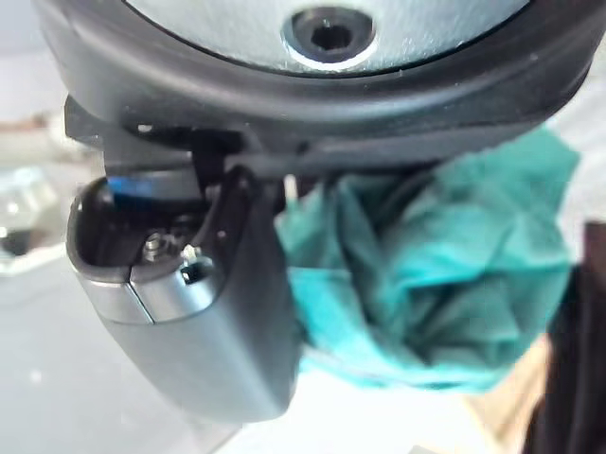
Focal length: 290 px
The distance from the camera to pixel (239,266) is 6.0 centimetres.
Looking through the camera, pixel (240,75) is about 4.6 centimetres away.
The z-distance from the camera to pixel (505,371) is 8.5 centimetres.
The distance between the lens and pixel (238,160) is 6.7 centimetres.
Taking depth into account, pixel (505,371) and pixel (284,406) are 6.6 centimetres apart.
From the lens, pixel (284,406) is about 8.3 centimetres away.
